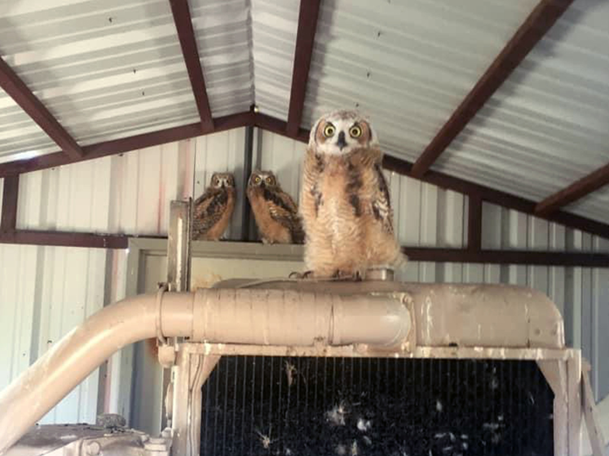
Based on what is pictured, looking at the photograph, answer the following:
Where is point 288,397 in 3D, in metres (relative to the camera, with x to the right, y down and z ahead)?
(-0.04, 0.38, 1.50)

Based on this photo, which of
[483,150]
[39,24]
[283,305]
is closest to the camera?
[283,305]

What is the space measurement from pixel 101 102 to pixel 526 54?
6.87 feet

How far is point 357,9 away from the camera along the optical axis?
243 cm

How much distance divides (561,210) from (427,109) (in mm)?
1413

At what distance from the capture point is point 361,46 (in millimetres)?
2730

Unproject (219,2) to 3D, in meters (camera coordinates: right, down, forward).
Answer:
(-0.34, -0.90, 2.64)

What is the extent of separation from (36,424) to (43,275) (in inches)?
110

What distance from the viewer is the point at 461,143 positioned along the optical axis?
11.4 ft

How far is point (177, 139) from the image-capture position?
4164mm

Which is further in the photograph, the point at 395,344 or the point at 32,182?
the point at 32,182

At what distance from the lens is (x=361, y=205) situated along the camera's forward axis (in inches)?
78.6

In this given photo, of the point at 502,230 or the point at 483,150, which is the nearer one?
the point at 483,150

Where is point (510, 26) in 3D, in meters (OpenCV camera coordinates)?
(0.68, -0.67, 2.21)

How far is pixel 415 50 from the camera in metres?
2.60

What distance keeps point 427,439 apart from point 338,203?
78cm

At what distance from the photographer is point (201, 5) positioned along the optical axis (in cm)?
263

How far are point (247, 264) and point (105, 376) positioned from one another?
42.8 inches

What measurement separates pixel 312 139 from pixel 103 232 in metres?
2.30

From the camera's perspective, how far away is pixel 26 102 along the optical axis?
9.90 ft

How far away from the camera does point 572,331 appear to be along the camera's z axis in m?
4.11

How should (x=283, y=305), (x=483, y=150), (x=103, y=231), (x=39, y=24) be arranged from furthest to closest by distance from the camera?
(x=103, y=231) > (x=483, y=150) > (x=39, y=24) > (x=283, y=305)

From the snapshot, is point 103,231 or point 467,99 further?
point 103,231
